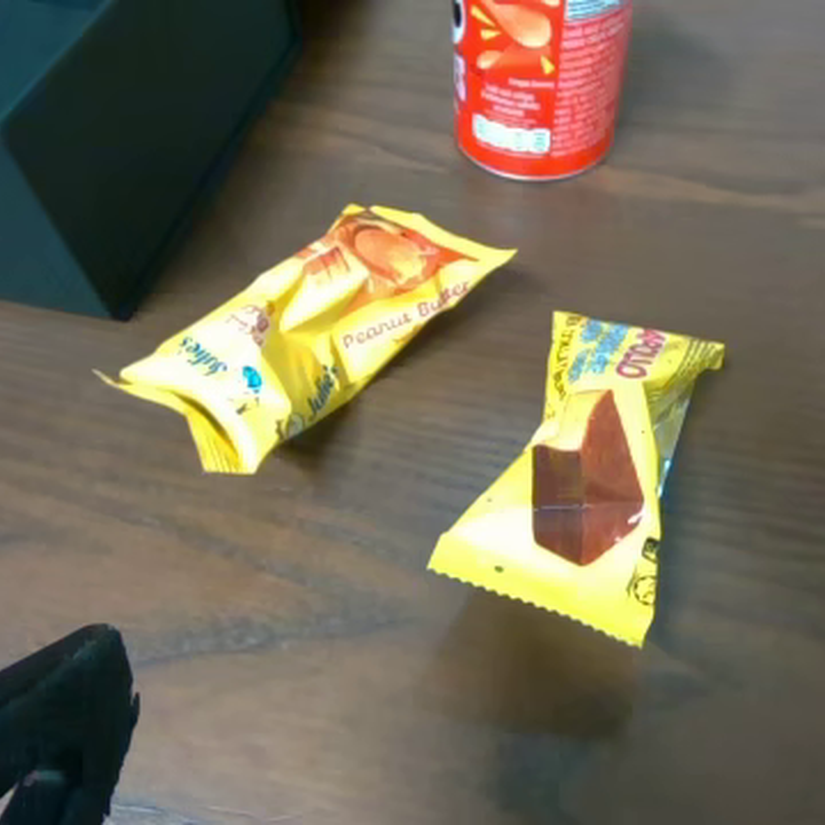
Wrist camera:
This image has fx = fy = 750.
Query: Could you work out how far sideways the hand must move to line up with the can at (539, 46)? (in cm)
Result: 1.9 right
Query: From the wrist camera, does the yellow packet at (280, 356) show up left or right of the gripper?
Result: left
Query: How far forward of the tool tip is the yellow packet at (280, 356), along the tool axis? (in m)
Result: 0.124
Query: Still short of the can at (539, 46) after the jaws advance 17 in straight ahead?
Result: No.
